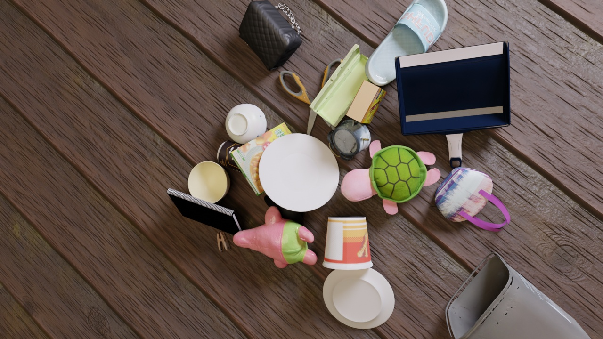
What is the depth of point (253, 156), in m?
1.115
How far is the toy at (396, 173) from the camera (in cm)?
105.4
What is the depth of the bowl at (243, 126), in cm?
117.5
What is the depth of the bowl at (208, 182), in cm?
121.2
